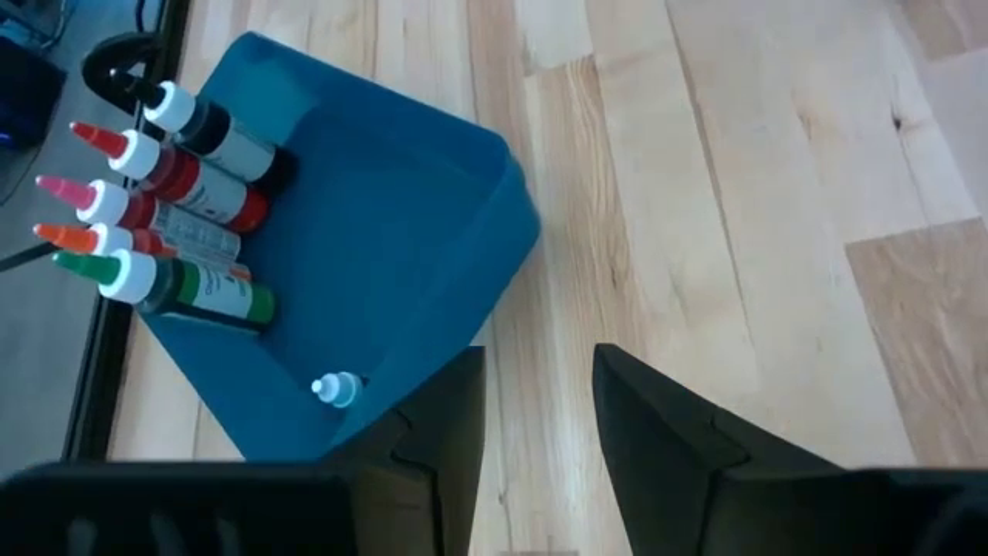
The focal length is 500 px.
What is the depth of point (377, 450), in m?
0.063
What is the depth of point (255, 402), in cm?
27.5
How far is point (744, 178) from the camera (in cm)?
23.5
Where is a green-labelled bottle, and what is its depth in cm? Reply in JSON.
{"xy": [170, 286], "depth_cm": 27.2}
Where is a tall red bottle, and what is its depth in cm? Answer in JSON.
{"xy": [182, 179], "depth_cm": 31.1}
